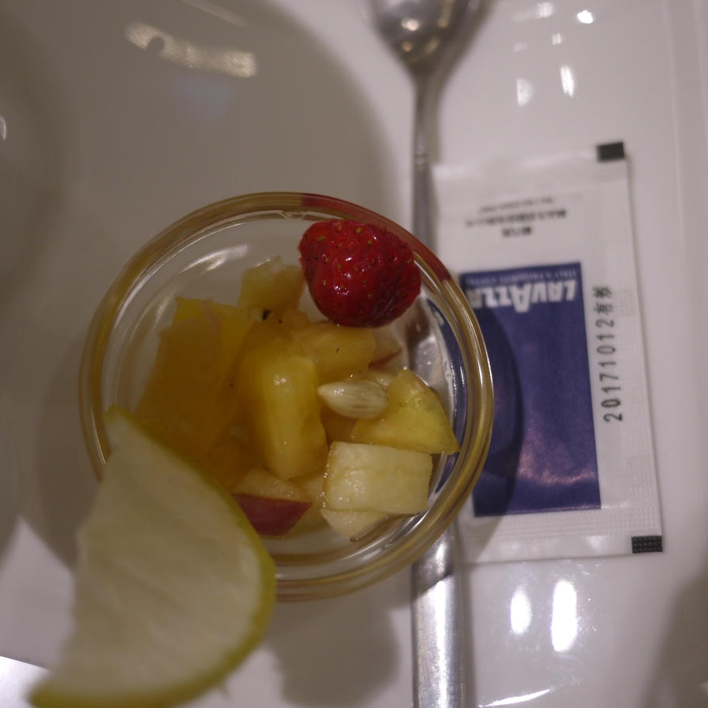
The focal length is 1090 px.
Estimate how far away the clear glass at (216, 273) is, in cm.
22.6
